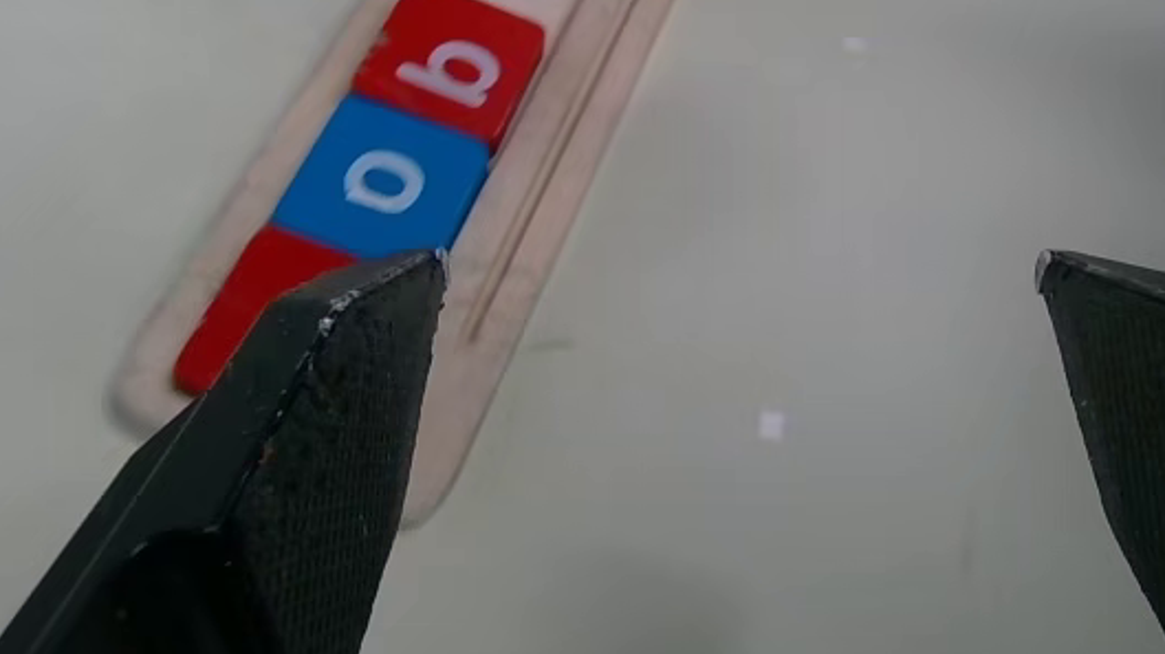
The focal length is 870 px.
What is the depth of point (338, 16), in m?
0.186
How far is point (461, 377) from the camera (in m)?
0.158
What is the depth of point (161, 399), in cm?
14.6
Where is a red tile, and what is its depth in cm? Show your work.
Location: (280, 258)
Opposite edges: (176, 360), (310, 242)
Apparent size = √((310 − 176)² + (360 − 242)²) = 179 px
Physical size ≈ 2.9 cm
Depth = focal length × physical size ÷ apparent size = 870 × 2.9 ÷ 179 = 14.1 cm
